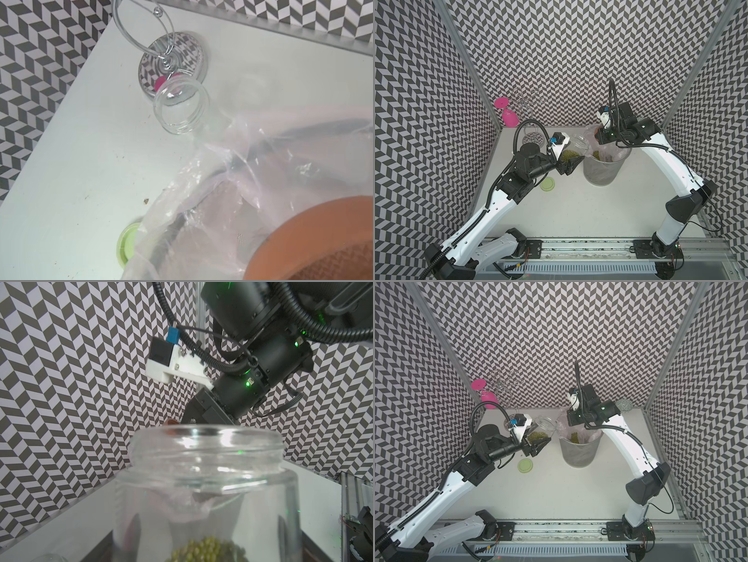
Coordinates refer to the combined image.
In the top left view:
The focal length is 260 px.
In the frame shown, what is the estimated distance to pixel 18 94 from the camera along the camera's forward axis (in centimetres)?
61.3

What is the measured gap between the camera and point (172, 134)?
50.0 cm

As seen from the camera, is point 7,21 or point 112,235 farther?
point 7,21

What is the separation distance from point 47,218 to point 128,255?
208 mm

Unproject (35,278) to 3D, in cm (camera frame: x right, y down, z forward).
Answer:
(-27.5, 24.2, 50.0)

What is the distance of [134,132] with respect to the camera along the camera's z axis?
540 mm

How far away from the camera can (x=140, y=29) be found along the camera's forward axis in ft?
2.135

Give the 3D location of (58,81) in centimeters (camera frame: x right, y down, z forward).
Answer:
(-28.8, -12.0, 66.3)

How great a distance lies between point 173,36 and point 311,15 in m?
0.272

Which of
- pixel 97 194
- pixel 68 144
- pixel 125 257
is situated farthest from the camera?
pixel 68 144

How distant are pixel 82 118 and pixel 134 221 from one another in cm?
27.2

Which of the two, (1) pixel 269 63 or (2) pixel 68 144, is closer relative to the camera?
(1) pixel 269 63

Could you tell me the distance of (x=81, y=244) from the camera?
0.490 metres

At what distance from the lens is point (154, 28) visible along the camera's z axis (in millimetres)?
630

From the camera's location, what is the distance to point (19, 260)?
20.89 inches

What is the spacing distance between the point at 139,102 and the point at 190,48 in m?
0.146

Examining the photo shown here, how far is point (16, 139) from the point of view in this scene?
0.631m

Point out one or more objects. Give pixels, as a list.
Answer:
- orange-brown lid (360,275)
